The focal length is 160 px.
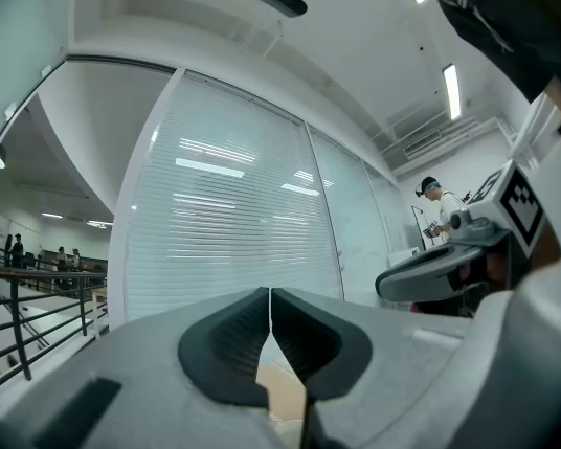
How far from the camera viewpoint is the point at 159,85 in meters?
0.644

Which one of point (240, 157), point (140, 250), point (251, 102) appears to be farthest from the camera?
point (251, 102)

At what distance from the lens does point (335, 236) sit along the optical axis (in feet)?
3.457

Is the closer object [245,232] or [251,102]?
[245,232]

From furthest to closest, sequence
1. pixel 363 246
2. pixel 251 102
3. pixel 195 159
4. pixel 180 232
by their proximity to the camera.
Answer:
1. pixel 363 246
2. pixel 251 102
3. pixel 195 159
4. pixel 180 232

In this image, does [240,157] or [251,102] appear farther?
[251,102]

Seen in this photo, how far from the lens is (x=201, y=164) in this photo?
0.621 meters

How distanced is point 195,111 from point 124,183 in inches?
21.64

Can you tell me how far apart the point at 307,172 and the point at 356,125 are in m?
2.588

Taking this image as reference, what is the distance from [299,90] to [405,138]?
114.01 inches

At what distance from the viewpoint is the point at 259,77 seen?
1125 millimetres

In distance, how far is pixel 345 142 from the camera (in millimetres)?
1815

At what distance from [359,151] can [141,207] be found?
2570mm

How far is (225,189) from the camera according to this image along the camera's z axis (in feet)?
2.184

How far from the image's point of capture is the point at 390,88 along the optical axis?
70.49 inches

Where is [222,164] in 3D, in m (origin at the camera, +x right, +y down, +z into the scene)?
(-0.275, -0.283, 0.687)

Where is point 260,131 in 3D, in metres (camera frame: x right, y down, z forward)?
(-0.127, -0.605, 0.917)

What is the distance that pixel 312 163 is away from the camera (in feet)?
3.821

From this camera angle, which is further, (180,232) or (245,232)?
(245,232)

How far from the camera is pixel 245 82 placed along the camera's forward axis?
3.193ft

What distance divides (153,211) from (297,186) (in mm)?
782

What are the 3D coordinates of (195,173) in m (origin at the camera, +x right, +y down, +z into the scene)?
(-0.362, -0.216, 0.594)

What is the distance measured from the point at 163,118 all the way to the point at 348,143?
2.046 m
